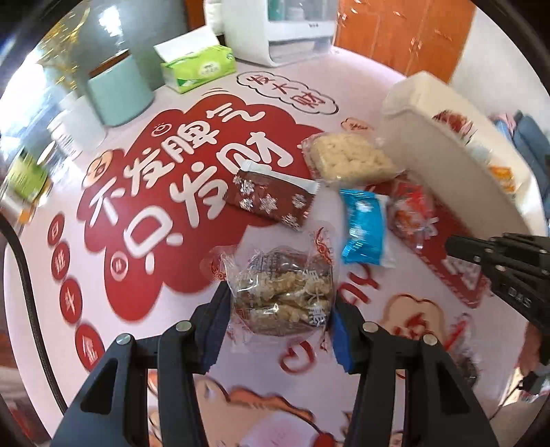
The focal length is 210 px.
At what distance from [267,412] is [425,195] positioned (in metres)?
0.252

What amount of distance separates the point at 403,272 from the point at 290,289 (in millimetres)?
142

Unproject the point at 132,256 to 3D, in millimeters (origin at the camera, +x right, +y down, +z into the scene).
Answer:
(-144, 24, 180)

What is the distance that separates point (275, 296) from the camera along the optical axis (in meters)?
0.095

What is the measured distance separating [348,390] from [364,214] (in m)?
0.155

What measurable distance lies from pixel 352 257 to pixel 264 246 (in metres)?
0.077

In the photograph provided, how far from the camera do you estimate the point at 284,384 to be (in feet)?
0.449

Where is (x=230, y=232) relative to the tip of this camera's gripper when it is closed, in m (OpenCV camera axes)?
(-0.039, -0.035, 0.061)

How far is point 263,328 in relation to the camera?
95 mm

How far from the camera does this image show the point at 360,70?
14.61 inches

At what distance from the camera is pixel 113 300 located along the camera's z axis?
0.526 ft

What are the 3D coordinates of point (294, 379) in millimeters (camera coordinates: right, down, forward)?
(16, 116, 138)

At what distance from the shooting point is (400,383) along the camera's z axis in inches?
5.07

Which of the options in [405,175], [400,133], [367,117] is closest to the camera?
[400,133]

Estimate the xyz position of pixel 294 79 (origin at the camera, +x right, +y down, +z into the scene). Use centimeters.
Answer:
(3.9, -29.1, 32.3)

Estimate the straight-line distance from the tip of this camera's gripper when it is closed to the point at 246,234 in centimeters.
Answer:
7.3

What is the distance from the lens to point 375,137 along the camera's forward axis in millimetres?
226

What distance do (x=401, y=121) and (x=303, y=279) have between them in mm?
210

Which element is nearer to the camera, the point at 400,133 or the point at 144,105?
the point at 400,133

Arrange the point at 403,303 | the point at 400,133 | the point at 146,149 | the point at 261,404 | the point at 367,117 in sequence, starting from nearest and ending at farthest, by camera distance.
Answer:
the point at 261,404 → the point at 403,303 → the point at 400,133 → the point at 146,149 → the point at 367,117

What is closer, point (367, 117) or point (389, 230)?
point (389, 230)

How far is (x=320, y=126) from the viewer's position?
0.258 m

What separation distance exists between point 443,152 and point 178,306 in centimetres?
30.5

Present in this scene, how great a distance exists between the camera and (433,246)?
7.24 inches

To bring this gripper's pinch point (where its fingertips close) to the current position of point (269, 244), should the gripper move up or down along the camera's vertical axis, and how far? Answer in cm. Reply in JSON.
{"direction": "up", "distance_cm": 2.5}

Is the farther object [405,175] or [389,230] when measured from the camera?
[405,175]

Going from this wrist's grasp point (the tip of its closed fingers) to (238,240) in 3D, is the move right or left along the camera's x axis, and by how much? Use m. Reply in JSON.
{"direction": "left", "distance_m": 0.032}
